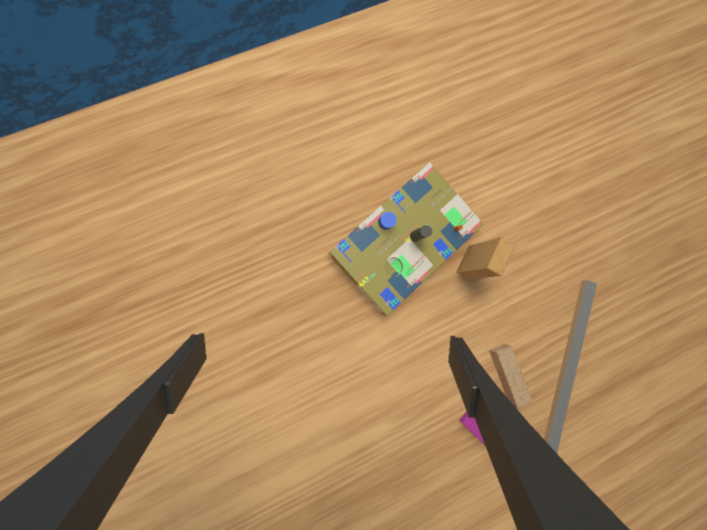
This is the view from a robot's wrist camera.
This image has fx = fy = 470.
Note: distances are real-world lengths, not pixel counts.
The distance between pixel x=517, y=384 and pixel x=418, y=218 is 175 mm.
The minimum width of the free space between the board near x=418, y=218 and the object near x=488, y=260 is 8 mm.
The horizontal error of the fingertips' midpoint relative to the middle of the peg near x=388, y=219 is 111 mm.
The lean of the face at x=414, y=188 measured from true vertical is 90 degrees.
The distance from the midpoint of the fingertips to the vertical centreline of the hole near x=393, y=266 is 91 mm.
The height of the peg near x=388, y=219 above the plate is 12 mm.
